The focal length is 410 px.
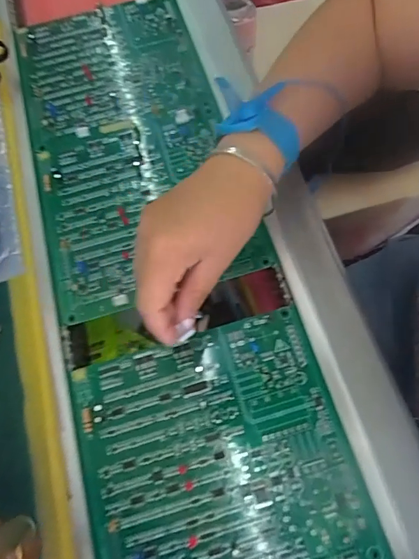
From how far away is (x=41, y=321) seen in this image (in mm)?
338

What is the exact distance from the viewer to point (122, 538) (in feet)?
0.964

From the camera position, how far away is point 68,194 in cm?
38.5

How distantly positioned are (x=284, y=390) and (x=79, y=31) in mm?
439

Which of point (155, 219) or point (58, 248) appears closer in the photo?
point (155, 219)

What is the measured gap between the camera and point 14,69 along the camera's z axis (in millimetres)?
428

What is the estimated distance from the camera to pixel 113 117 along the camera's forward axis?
41.4cm

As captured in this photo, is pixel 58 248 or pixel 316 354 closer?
pixel 316 354

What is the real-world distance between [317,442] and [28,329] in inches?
9.39

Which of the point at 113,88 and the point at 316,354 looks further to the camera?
the point at 113,88

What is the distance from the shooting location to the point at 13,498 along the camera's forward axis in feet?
0.955

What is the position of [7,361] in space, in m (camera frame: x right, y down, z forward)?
(-0.157, 0.063, 0.326)

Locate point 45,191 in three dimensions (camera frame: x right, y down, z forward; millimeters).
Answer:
(-154, -83, 383)

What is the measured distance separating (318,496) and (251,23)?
56.2cm

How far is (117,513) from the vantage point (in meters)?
0.299

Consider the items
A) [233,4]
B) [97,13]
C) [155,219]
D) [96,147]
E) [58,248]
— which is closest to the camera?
[155,219]

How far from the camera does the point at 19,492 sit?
293mm

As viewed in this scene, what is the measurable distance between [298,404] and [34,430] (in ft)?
0.643

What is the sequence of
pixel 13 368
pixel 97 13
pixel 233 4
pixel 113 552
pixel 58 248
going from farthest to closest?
1. pixel 233 4
2. pixel 97 13
3. pixel 58 248
4. pixel 13 368
5. pixel 113 552

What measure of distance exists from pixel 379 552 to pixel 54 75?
512mm

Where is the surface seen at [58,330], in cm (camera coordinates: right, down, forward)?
(-12.4, 4.2, 34.2)

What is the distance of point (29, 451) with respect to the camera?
304 millimetres

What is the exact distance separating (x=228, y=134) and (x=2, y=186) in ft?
0.724
